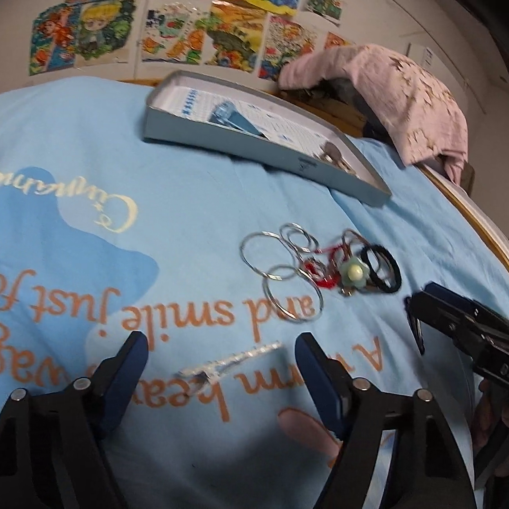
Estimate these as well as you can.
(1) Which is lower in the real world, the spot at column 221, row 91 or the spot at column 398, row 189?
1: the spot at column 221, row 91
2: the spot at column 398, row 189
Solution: 2: the spot at column 398, row 189
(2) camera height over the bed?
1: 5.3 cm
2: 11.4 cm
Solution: 2: 11.4 cm
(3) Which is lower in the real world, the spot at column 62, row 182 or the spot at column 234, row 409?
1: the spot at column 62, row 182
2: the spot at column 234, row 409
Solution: 2: the spot at column 234, row 409
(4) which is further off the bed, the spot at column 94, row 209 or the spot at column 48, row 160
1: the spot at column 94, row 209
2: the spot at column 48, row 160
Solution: 2: the spot at column 48, row 160
